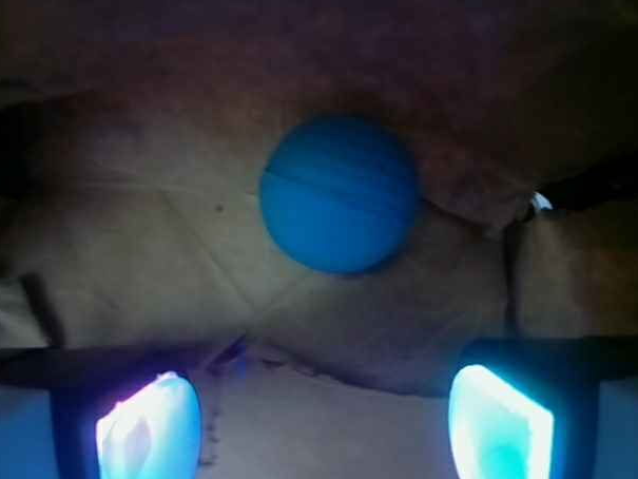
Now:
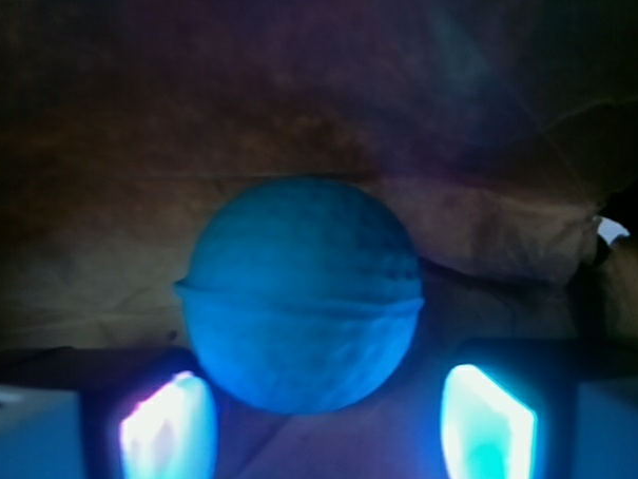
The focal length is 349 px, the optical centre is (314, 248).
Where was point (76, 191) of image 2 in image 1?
[162, 81]
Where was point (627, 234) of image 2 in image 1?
[550, 208]
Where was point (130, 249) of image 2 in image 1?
[193, 135]
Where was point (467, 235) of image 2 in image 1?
[450, 182]
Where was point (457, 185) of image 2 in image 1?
[454, 147]
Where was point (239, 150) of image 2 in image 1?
[310, 84]
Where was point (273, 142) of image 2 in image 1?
[338, 86]
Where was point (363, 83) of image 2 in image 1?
[419, 71]
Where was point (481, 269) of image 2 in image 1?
[451, 206]
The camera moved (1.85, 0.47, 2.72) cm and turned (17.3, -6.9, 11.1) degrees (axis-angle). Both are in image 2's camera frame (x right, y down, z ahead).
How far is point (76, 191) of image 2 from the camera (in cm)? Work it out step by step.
Match in image 1: (162, 81)
Lens distortion: too large to triangulate
Depth ≈ 7.2 cm
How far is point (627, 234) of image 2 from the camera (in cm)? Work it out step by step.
Match in image 1: (550, 208)
Lens distortion: too large to triangulate
Depth ≈ 5.5 cm
